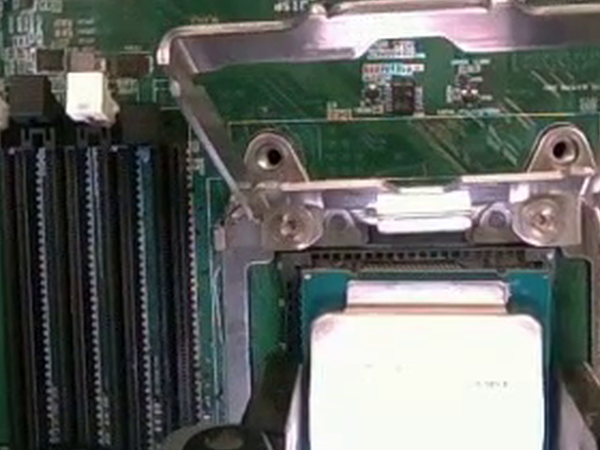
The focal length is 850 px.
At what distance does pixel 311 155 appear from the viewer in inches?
6.45

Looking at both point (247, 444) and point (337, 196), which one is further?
point (337, 196)

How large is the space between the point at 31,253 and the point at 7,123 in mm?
28

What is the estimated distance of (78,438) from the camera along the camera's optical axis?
17.7 cm

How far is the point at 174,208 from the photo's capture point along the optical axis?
0.167 metres

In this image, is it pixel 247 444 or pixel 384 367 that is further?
pixel 384 367

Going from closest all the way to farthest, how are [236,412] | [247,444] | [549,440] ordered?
[247,444], [549,440], [236,412]

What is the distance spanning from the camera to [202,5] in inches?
6.41

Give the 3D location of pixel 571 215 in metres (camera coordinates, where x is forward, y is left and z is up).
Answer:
(0.154, -0.050, 0.002)

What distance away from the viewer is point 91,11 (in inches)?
6.53

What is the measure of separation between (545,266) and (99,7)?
3.90 inches

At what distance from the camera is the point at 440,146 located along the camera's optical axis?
16.0 cm

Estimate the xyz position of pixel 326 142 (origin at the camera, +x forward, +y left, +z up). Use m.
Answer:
(0.163, -0.005, 0.016)

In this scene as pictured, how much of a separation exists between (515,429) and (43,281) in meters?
0.094

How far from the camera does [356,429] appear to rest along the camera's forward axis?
153mm

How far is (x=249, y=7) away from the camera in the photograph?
162 mm

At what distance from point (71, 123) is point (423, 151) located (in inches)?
2.57
